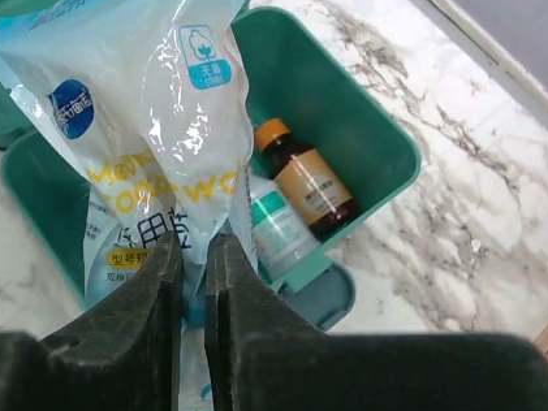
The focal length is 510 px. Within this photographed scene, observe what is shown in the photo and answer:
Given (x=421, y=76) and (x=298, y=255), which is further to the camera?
(x=421, y=76)

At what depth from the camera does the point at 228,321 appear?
0.272ft

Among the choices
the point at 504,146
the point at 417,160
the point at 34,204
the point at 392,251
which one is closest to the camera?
the point at 34,204

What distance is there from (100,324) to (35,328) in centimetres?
32.6

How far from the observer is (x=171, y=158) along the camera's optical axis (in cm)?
13.0

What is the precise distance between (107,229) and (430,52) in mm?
451

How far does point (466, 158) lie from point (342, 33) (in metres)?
0.166

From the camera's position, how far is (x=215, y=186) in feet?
0.444

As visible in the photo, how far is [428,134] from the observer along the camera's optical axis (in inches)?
18.87

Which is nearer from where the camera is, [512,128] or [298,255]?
[298,255]

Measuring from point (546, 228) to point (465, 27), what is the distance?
21.5cm

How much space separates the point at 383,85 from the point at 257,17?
0.613 feet

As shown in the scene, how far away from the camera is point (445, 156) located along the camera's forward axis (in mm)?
475

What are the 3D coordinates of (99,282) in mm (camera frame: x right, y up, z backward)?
(-50, -22, -145)

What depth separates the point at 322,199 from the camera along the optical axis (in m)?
0.386

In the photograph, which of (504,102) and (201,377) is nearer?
(201,377)

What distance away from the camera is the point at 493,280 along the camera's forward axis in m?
0.440

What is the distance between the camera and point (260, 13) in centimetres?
34.2

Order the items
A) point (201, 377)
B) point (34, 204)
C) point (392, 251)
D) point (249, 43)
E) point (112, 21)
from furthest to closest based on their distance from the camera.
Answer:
1. point (392, 251)
2. point (249, 43)
3. point (34, 204)
4. point (201, 377)
5. point (112, 21)

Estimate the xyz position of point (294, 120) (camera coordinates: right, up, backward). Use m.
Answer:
(0.016, 0.068, -0.409)

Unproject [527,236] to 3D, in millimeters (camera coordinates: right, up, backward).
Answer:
(215, -25, -461)

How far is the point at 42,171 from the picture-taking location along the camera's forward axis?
1.050ft

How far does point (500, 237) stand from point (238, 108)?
0.383 metres
